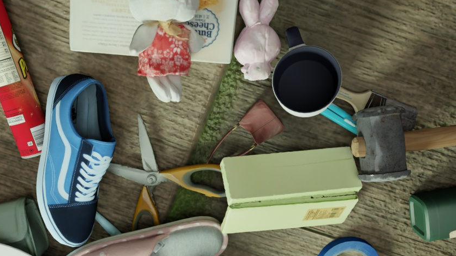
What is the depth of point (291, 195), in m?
0.66
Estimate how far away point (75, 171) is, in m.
0.63
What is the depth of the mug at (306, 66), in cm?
62.8
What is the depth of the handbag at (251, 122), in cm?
70.3
